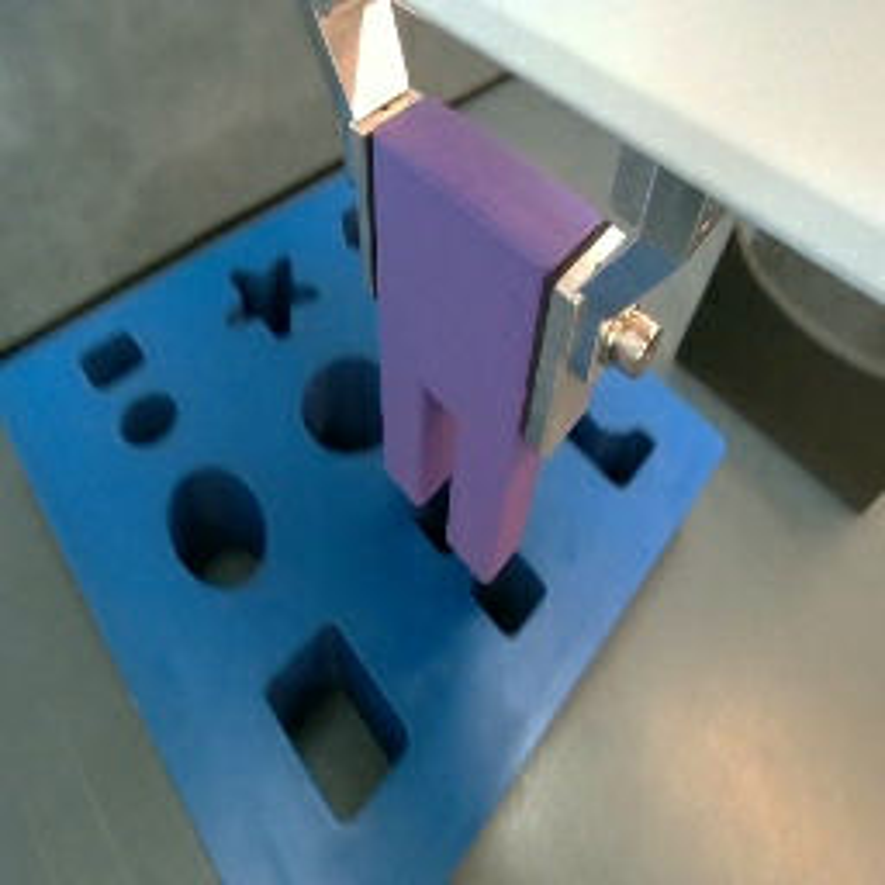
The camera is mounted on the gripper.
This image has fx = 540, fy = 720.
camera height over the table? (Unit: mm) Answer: 224 millimeters
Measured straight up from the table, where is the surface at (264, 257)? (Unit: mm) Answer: 50 millimeters
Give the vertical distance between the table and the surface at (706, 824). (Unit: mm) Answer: 0 millimeters
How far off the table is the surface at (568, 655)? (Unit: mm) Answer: 49 millimeters
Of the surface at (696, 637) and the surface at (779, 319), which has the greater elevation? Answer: the surface at (779, 319)
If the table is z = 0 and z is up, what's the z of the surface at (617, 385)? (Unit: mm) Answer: 50 millimeters
